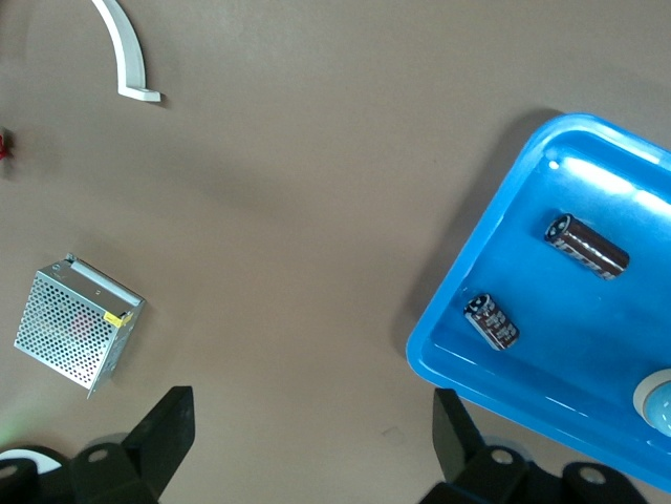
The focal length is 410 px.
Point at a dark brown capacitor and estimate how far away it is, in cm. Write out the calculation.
Position in the image: (567, 233)
Edge pixels: (552, 223), (622, 271)
Size in pixels = sqrt((622 - 552)**2 + (271 - 223)**2) = 85 px
True size ~ 6.6 cm
Depth = focal length * true size / size in pixels = 410 * 6.6 / 85 = 31.8 cm
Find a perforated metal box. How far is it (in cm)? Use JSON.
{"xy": [80, 315], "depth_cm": 41.5}
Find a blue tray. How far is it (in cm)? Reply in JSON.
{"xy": [594, 335], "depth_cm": 38.3}
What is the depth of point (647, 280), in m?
0.36
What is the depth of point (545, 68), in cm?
31.8
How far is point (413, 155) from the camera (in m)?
0.35
